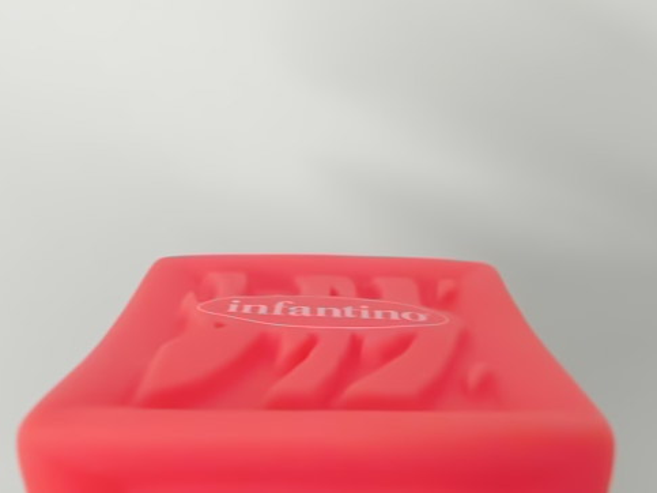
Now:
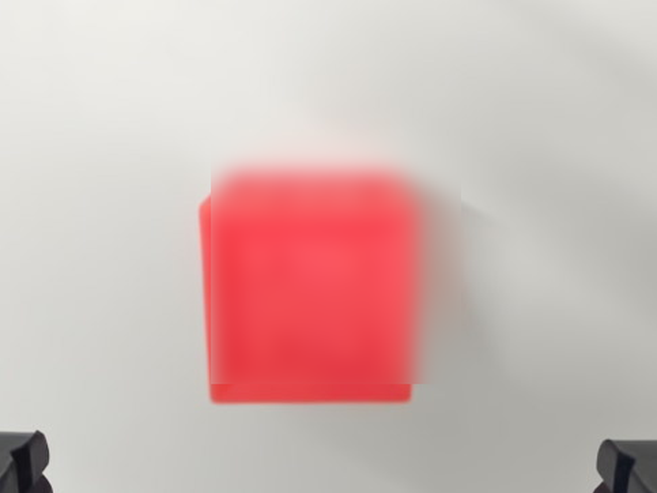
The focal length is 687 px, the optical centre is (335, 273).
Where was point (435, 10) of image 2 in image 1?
[561, 163]
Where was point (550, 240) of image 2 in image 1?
out of view
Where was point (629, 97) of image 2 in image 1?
out of view
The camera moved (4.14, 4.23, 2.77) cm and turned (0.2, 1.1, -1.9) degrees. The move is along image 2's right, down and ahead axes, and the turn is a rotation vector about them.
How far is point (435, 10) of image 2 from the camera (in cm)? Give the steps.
In image 1: (561, 163)
Lens distortion: small
Without the rotation = (561, 163) rotated by (-0.2, -1.1, 1.9) degrees = (550, 173)
Disparity in y = 173 - 10 = 163 px
Pixels from centre = 173 - 273 = -100 px
Depth = (focal length * move down - pixels from centre * move ahead) / disparity = (687 * 4.23 - (-100) * 2.77) / 163 = (2906.01 - (-277)) / 163 = 3183.01 / 163 = 19.5 cm
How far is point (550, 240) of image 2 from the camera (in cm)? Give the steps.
In image 1: out of view, so can't triangulate
Depth ~ 21.6 cm
